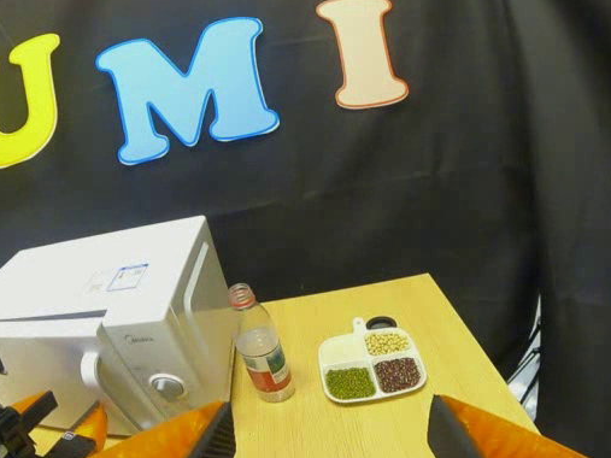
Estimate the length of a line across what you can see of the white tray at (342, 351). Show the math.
True size ≈ 15.7 cm
Opposite edges: (320, 368), (417, 349)
Apparent size = √((417 - 320)² + (368 - 349)²) = 99 px
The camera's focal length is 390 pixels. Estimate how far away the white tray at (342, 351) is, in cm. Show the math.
Distance from the camera = focal length · true size / apparent size = 390 · 15.7 / 99 = 61.8 cm
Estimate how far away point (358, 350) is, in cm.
60.4
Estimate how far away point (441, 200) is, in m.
0.852
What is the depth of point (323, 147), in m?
0.783
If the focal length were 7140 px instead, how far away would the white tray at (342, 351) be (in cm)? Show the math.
Distance from the camera = focal length · true size / apparent size = 7140 · 15.7 / 99 = 1132.3 cm
